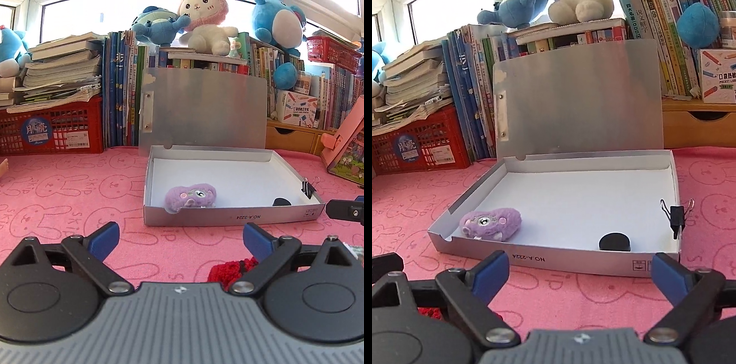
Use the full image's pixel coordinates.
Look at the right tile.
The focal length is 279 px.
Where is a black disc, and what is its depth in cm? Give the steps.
Position in the image: (615, 242)
Endpoints: (599, 242), (629, 242)
Apparent size = 629 - 599 = 30 px
Real size: about 3.3 cm
Distance = focal length * real size / apparent size = 279 * 3.3 / 30 = 30.7 cm
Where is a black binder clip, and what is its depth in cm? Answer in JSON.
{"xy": [678, 214], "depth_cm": 28.0}
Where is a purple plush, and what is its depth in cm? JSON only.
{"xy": [490, 225], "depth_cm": 31.0}
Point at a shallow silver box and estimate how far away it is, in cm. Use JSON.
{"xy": [571, 261], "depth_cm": 26.8}
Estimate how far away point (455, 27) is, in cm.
67.6
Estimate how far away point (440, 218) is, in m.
0.34
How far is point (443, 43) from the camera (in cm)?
46.0
